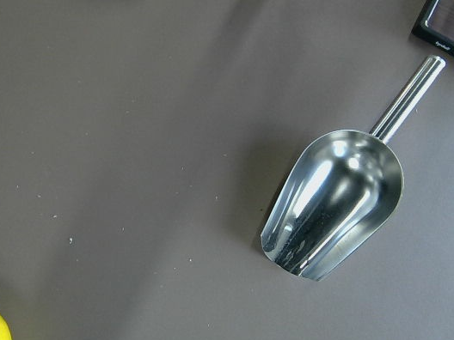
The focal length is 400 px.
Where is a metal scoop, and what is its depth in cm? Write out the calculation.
Location: (342, 189)
Edge pixels: (281, 266), (443, 59)
Size in the image = √((443 − 281)² + (266 − 59)²) = 263 px
True size ≈ 23.9 cm
Distance = focal length × true size / size in the image = 400 × 23.9 / 263 = 36.3 cm
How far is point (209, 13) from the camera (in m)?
0.411
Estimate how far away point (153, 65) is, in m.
0.400
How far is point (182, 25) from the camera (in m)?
0.407
